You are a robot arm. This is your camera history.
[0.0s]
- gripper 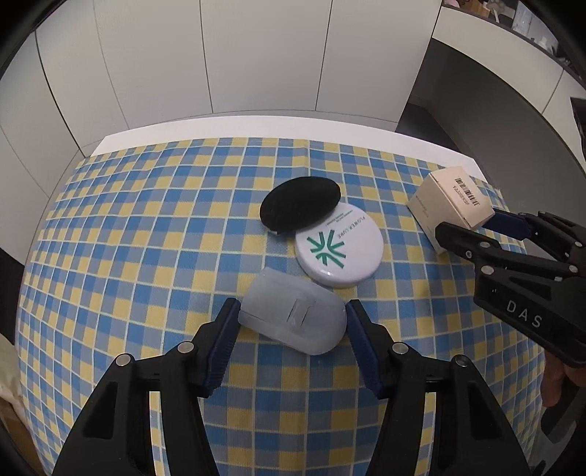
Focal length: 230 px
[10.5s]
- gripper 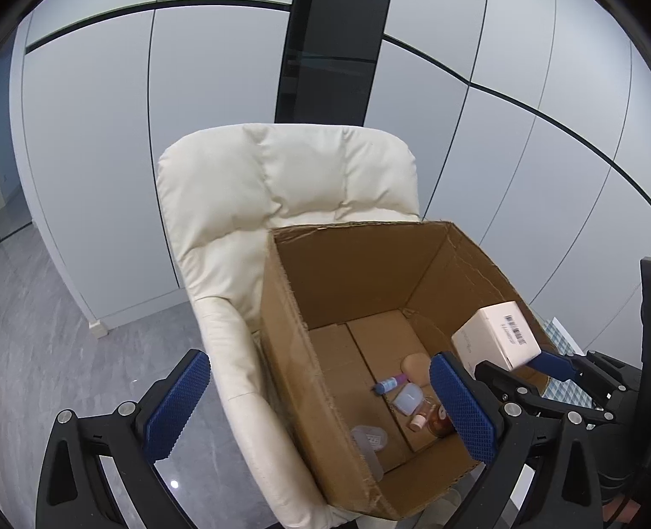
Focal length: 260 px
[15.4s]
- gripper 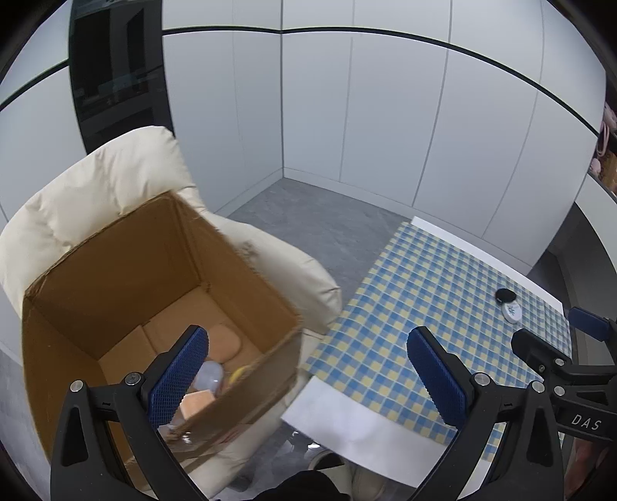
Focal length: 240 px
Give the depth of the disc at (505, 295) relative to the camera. 14.3 inches
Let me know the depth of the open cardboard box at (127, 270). 11.3 inches
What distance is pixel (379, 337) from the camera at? 13.4 inches
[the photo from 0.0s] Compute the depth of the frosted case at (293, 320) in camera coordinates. 4.2 inches
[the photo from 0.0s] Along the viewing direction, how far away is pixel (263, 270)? 4.8 inches
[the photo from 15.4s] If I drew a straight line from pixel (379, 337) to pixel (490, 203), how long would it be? 44.8 inches
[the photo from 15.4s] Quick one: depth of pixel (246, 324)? 14.0 inches
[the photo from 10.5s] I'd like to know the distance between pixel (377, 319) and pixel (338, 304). 4.6 inches
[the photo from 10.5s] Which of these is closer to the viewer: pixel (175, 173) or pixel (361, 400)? Pixel (175, 173)
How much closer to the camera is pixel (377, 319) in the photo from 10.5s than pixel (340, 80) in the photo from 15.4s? 19.1 inches
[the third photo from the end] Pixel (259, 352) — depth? 4.4 inches
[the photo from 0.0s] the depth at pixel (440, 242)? 5.3 inches
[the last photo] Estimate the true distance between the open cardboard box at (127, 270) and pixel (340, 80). 49.4 inches
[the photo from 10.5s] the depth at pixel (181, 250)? 12.6 inches
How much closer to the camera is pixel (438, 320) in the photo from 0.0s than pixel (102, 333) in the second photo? 22.5 inches
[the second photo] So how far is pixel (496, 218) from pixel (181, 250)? 58.8 inches
